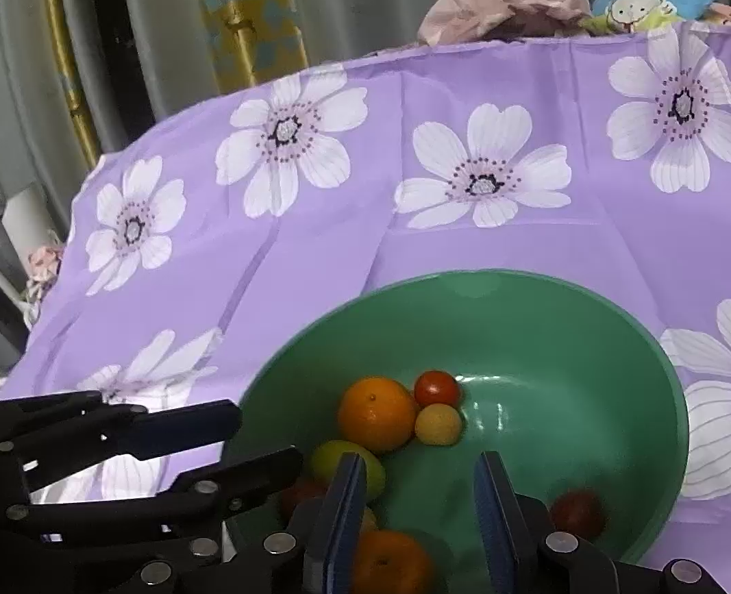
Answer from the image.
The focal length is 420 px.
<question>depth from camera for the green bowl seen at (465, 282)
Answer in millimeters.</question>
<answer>244</answer>
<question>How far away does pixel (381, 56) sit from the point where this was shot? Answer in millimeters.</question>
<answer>551</answer>
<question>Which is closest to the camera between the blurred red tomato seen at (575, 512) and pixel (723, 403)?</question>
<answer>blurred red tomato seen at (575, 512)</answer>
